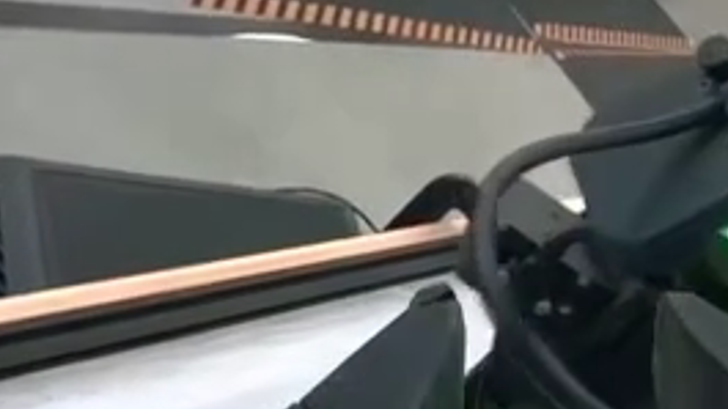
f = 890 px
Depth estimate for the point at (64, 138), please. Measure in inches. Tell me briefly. The scene depth at the point at (64, 138) is 66.9 inches.
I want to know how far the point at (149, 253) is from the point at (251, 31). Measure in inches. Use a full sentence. The straight-line distance between the point at (149, 253) and the point at (251, 31) is 52.5 inches.
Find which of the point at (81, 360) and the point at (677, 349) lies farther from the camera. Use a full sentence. Measured from the camera, the farther of the point at (81, 360) and the point at (677, 349) is the point at (81, 360).
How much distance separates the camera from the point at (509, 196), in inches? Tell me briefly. The depth of the point at (509, 196) is 13.2 inches.
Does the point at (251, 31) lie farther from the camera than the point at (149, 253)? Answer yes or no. yes
